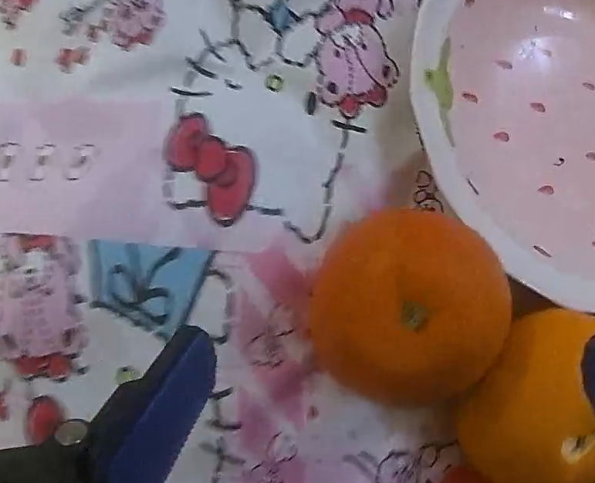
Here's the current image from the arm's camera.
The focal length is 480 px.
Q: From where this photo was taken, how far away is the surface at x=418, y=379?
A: About 13.2 centimeters.
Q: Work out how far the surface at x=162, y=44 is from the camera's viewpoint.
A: Approximately 19.7 centimeters.
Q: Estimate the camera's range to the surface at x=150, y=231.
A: That's 18.5 centimeters.
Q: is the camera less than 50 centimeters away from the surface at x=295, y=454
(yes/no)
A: yes
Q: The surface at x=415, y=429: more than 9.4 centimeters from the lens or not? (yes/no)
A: yes
